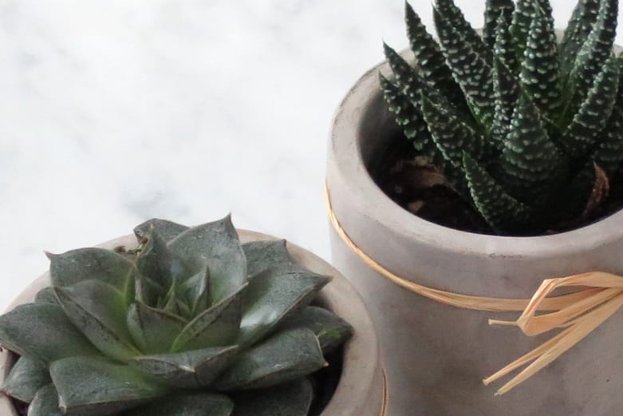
The distance between the camera and the dark green succulent near (167, 345) comes out to 553 mm.
The camera is separated from the potted cactus near (514, 222) by 603 mm.
